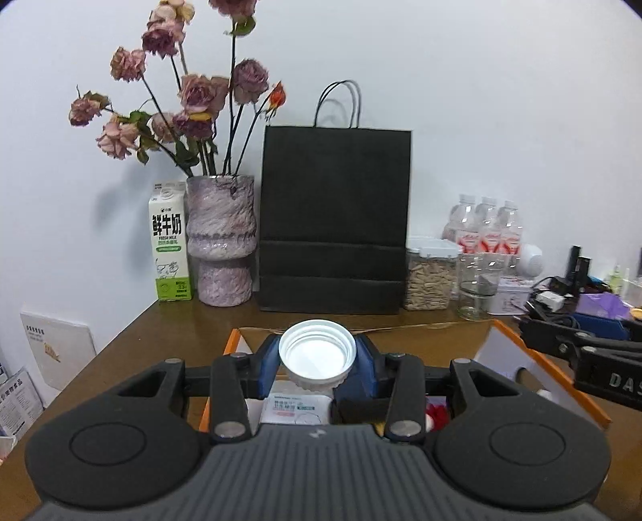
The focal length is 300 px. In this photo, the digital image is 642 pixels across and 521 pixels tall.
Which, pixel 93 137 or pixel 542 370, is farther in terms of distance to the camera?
pixel 93 137

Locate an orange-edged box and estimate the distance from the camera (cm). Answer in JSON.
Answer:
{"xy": [543, 370], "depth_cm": 24.4}

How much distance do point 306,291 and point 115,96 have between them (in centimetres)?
67.4

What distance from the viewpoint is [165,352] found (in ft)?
1.277

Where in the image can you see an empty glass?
[480, 286]

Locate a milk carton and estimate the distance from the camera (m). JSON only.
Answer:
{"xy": [171, 248], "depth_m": 0.535}

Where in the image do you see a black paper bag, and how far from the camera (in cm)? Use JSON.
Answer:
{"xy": [333, 220], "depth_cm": 51.1}

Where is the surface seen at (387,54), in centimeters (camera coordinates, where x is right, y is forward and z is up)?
(14.8, 51.4, 46.2)

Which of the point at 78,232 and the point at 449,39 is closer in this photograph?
the point at 449,39

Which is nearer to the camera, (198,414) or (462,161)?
(198,414)

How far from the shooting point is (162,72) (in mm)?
516

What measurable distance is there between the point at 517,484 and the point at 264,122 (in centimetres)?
64.1

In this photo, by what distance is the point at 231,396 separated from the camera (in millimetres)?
73

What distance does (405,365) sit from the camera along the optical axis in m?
0.094

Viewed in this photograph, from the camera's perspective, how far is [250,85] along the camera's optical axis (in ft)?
1.242

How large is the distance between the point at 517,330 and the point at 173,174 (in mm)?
780

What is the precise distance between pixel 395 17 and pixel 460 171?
394 mm

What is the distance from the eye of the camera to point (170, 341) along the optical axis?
16.43 inches

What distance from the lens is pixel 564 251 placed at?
637mm

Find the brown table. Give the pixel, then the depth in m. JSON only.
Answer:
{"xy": [161, 332], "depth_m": 0.438}

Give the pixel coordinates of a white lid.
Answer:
[317,352]

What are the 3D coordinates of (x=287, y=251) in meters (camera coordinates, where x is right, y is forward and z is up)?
(-0.055, 0.524, 0.029)

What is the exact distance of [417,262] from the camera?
0.530 m
